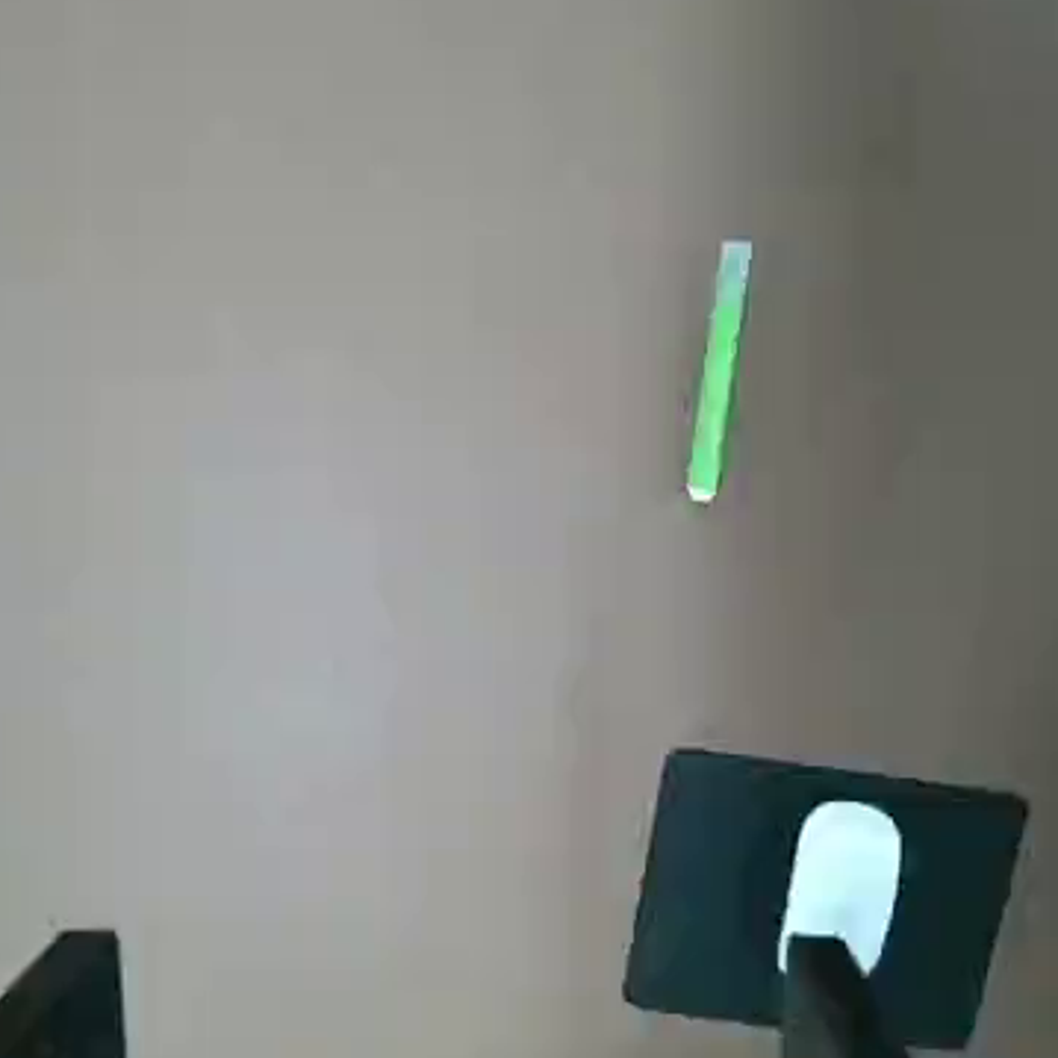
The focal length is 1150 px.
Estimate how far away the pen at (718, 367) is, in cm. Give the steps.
Physical span ≈ 13.5 cm
Edge pixels: (700, 502), (736, 240)
Span in pixels = √((736 - 700)² + (502 - 240)²) = 264 px
Distance = focal length · physical span / span in pixels = 1150 · 13.5 / 264 = 58.8 cm
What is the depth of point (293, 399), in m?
0.61
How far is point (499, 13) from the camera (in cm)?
56.6
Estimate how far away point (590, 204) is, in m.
0.58
